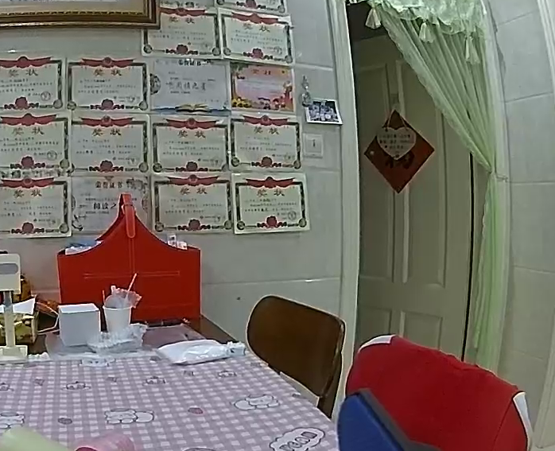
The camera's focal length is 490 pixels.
The spot at (75, 440) sits 2.0ft from the camera.
The spot at (126, 284) sits 4.4ft from the camera.
The spot at (477, 21) sits 7.1ft from the camera.
The spot at (265, 95) sits 5.7ft from the camera.
The spot at (118, 35) sits 5.0ft from the camera.
The spot at (475, 215) sits 7.7ft from the camera.
